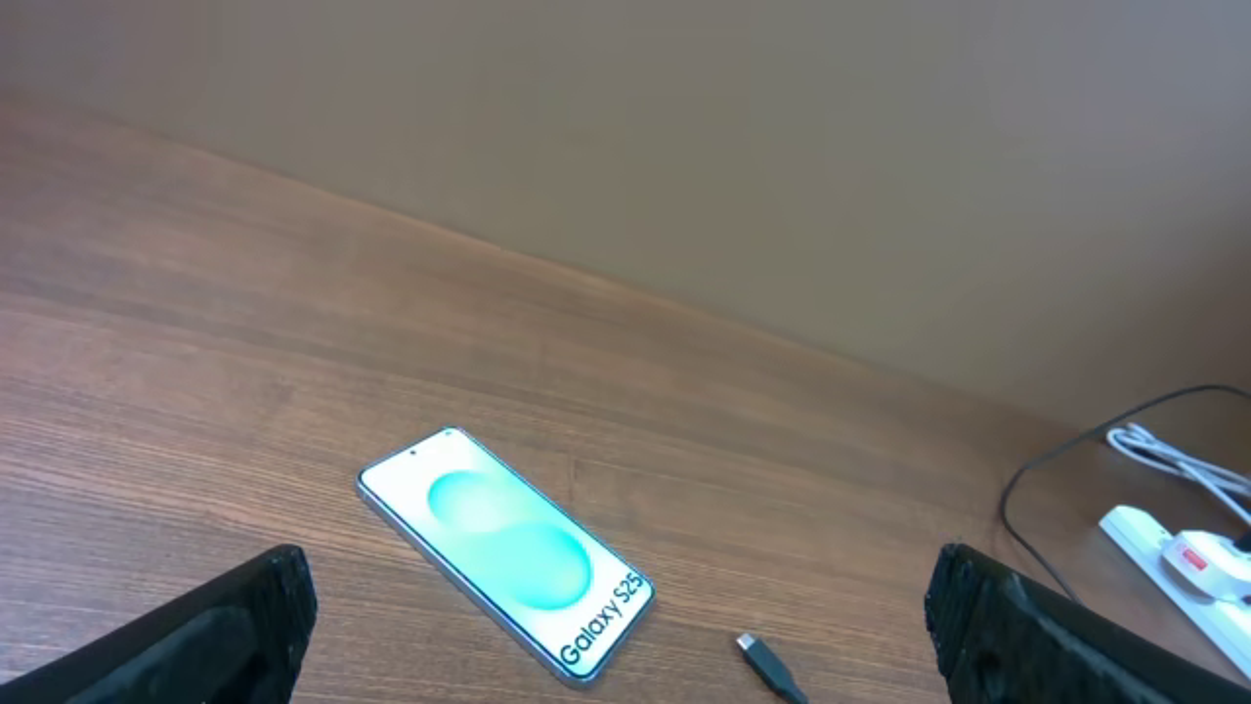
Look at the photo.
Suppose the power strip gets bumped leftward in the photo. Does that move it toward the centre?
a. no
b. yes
b
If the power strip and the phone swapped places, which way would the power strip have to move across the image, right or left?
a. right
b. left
b
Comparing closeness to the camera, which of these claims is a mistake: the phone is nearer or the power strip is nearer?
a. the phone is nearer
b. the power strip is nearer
b
